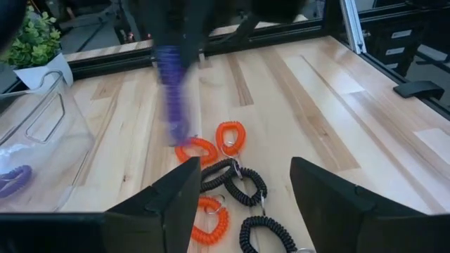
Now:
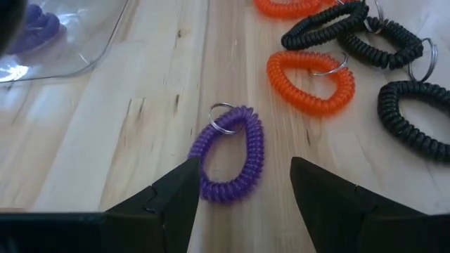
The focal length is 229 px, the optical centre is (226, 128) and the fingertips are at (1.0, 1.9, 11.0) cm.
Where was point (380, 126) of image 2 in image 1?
[240, 250]
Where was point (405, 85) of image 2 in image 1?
[253, 220]
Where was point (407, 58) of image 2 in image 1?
[258, 199]
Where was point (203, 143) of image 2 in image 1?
out of view
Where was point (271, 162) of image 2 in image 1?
out of view
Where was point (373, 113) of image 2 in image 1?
[238, 241]
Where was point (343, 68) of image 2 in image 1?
[222, 208]
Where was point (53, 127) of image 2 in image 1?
out of view
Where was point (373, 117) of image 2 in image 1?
[237, 243]
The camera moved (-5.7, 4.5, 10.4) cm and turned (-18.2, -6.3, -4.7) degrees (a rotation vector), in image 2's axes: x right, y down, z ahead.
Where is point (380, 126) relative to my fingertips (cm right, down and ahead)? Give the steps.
In image 1: (240, 250)
Lens distortion: small
With the camera's turn undone = (240, 250) rotated by (18.2, 6.3, 4.7) degrees = (257, 170)
Shift in x = 257 - 380 = -123 px
Pixels from centre = 257 - 226 = 31 px
Depth = (focal length * move right - pixels from centre * move ahead) / shift = (229 * (-5.7) - 31 * 10.4) / (-123) = (-1305.3 - 322.4) / (-123) = -1627.7 / (-123) = 13.2 cm
Right of the camera ~ 9.0 cm
Down from the camera ~ -0.1 cm
From the fingertips = (right, down, depth) - fingertips = (9.0, -0.1, 13.2) - (1.0, 1.9, 11.0) = (8.0, -2.0, 2.2) cm
Between the fingers? no
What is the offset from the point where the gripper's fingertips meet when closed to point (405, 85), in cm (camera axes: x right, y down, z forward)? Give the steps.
In image 1: (253, 220)
Lens distortion: small
With the camera's turn undone = (253, 220) rotated by (18.2, 6.3, 4.7) degrees = (272, 146)
Shift in x = 272 - 405 = -133 px
Pixels from centre = 272 - 226 = 46 px
Depth = (focal length * move right - pixels from centre * move ahead) / shift = (229 * (-5.7) - 46 * 10.4) / (-133) = (-1305.3 - 478.4) / (-133) = -1783.7 / (-133) = 13.4 cm
Right of the camera ~ 10.6 cm
Down from the camera ~ -2.6 cm
From the fingertips = (right, down, depth) - fingertips = (10.6, -2.6, 13.4) - (1.0, 1.9, 11.0) = (9.6, -4.5, 2.4) cm
Between the fingers? no
